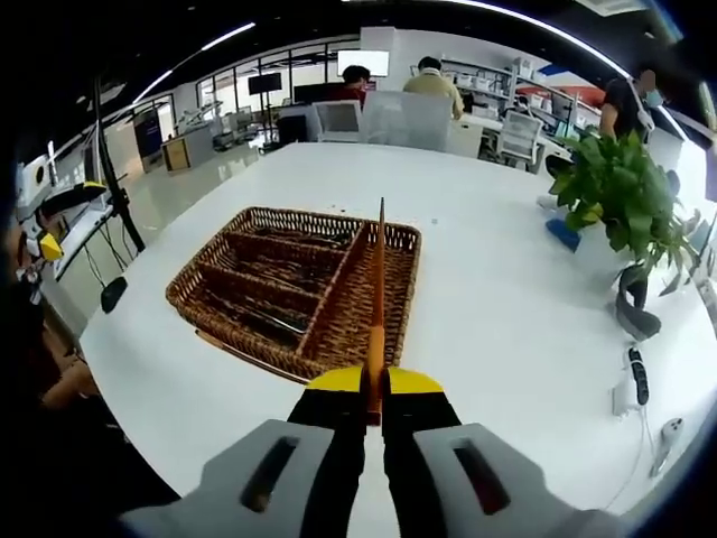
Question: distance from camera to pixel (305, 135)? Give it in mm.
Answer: 3872 mm

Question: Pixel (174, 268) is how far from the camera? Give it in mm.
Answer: 369 mm

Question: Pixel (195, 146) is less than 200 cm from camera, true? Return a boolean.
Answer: False

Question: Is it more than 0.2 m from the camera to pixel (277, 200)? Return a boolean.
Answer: True

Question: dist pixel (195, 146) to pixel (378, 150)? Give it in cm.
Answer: 474.3 cm

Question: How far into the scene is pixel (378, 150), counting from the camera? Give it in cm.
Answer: 87.8 cm

